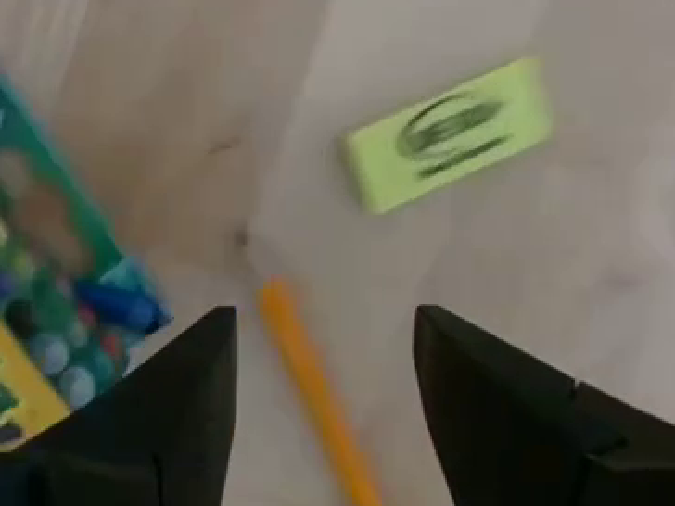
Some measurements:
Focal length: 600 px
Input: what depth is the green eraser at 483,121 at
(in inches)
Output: Looks like 5.4 inches.
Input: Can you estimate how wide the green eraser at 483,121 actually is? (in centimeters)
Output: The green eraser at 483,121: about 1.9 centimeters.
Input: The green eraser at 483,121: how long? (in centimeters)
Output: 4.9 centimeters end to end.
